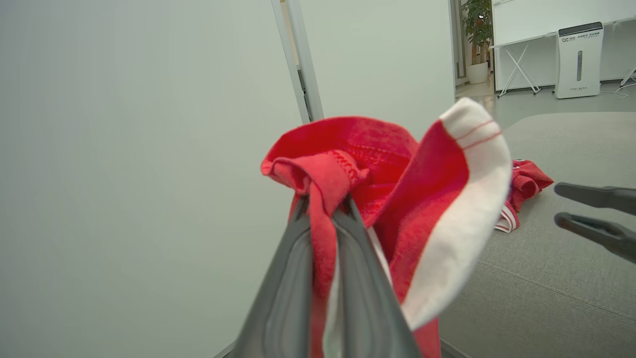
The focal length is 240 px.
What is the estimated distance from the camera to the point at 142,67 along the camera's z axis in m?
0.476

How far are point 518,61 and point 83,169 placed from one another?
4.377m

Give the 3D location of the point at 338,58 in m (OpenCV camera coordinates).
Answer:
(0.064, -0.369, 0.790)

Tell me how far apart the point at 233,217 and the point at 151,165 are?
0.225 m

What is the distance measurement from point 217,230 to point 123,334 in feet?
0.935

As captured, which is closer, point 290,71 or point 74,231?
point 74,231

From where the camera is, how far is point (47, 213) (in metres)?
0.410

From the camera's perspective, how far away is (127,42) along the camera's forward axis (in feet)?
1.492

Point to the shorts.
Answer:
(397, 199)

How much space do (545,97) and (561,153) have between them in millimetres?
3127

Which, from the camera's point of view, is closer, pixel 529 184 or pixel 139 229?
pixel 529 184

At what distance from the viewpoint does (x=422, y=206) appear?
0.095 m

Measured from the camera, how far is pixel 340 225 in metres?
0.080

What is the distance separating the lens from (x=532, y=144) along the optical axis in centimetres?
72.8

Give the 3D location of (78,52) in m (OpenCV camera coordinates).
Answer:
(-0.430, -0.214, 0.411)

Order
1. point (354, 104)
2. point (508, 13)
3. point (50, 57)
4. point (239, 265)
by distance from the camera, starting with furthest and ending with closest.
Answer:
point (508, 13), point (354, 104), point (239, 265), point (50, 57)

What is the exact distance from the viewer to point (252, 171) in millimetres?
651

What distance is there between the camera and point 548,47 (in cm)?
283.8
